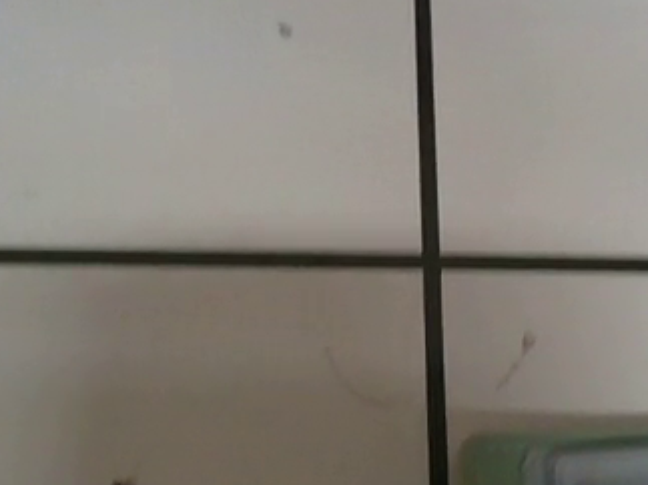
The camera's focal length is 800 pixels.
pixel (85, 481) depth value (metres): 0.154
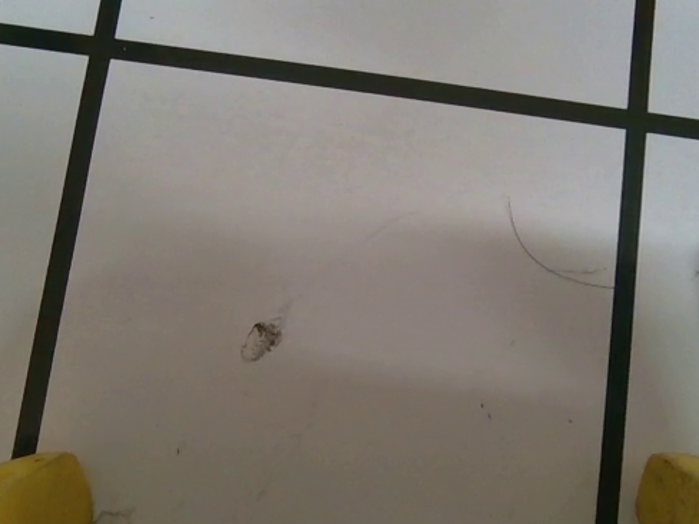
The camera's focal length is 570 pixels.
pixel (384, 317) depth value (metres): 0.099
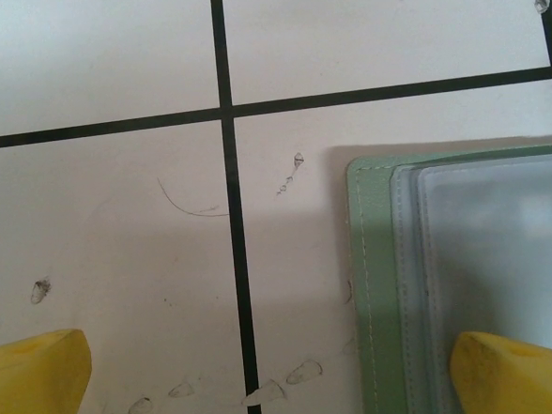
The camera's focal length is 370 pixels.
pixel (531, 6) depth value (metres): 0.115
